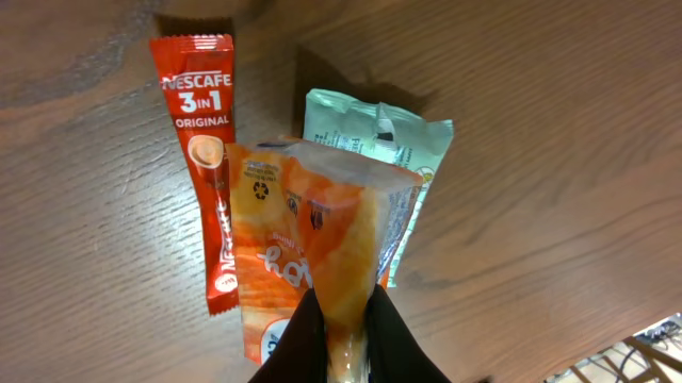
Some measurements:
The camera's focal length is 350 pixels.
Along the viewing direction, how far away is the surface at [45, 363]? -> 8 in
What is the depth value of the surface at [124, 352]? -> 9 in
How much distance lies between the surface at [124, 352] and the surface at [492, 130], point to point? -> 11 in
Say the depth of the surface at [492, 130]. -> 9 in
